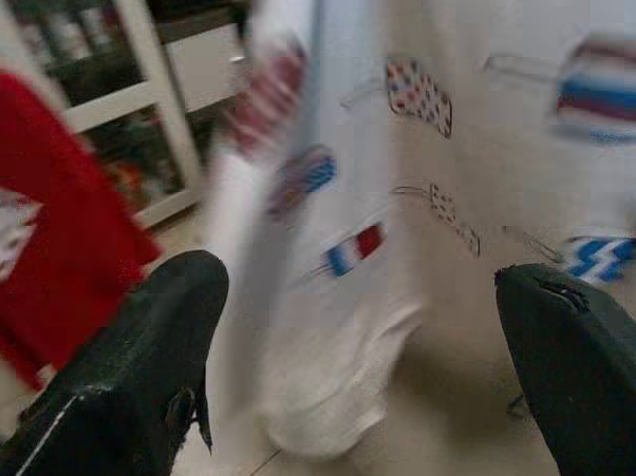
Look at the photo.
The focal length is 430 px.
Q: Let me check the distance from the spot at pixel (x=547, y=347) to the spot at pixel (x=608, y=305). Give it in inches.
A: 0.5 inches
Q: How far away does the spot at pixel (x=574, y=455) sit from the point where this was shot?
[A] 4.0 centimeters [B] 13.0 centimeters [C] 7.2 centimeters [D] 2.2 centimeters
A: [C]
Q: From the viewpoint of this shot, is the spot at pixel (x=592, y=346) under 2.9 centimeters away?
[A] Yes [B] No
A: [B]
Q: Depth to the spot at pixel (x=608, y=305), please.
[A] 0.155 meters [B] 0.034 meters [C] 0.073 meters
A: [C]
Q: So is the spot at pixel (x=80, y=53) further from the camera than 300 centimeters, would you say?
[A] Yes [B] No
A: [B]
